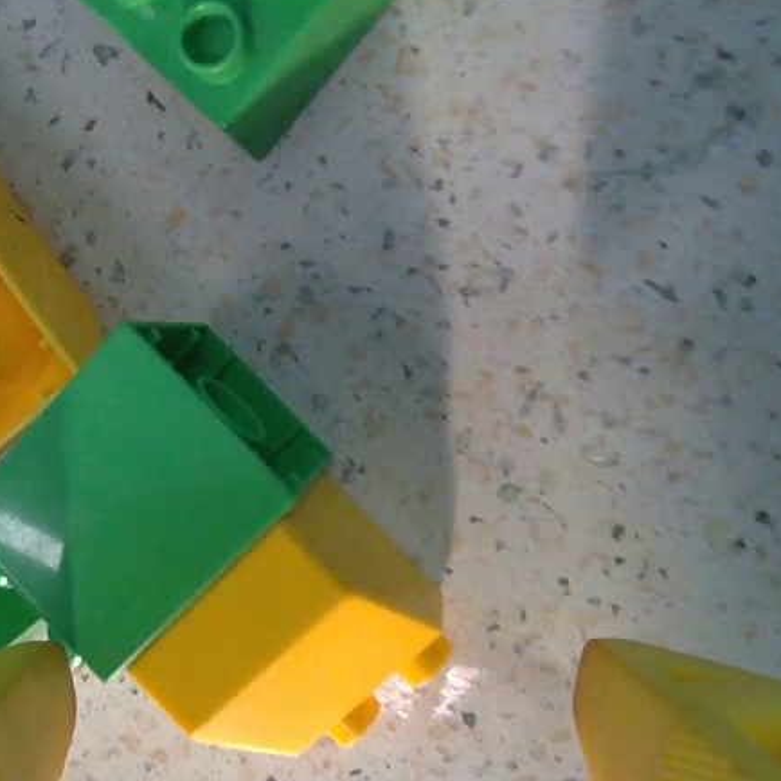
If the gripper ignored the item closer to the image's top edge, which of the yellow block @ column 276, row 661 or the green block @ column 168, row 457 would it pick?
The yellow block

If you stood where the camera is, facing the same way, which way, left or right, would you turn your head to look straight at the green block @ column 168, row 457?
Left

